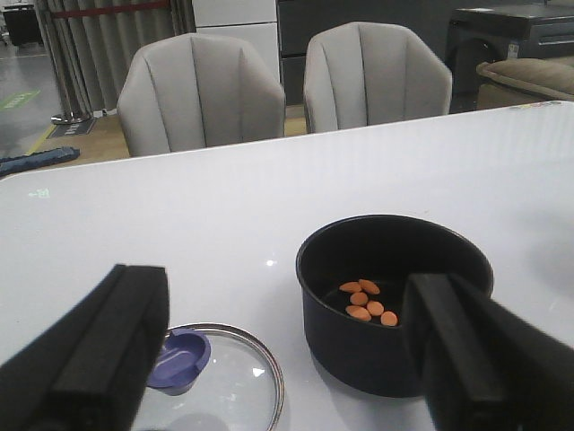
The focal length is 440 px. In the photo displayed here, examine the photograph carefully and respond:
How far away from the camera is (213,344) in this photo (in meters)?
0.440

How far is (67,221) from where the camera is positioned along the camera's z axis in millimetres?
681

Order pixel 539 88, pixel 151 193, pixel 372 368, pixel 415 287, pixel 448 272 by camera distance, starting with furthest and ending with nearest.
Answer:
1. pixel 539 88
2. pixel 151 193
3. pixel 448 272
4. pixel 372 368
5. pixel 415 287

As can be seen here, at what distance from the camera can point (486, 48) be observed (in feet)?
6.862

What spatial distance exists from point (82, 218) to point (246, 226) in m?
0.263

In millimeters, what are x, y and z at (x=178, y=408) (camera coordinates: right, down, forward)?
(-94, 182, 379)

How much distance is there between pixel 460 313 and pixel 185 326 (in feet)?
1.335

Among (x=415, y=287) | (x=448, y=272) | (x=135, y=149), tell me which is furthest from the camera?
(x=135, y=149)

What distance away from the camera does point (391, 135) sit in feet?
3.085

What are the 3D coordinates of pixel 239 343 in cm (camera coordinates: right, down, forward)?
(-4.8, 14.7, 43.8)

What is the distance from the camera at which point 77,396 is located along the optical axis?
69mm

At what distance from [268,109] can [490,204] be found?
2.639 ft

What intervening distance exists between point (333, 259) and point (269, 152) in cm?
45.1

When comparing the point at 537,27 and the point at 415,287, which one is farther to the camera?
the point at 537,27

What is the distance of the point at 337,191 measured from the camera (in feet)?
2.359

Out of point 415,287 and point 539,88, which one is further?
point 539,88

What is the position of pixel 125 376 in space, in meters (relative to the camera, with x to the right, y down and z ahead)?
(-0.029, 0.032, 0.079)

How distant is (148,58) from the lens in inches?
50.89

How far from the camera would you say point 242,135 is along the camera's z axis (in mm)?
1386

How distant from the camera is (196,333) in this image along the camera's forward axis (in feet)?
1.236

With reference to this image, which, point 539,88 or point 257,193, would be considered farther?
point 539,88

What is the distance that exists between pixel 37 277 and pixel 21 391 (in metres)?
0.566

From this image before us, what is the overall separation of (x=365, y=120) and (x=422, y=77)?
0.219 m
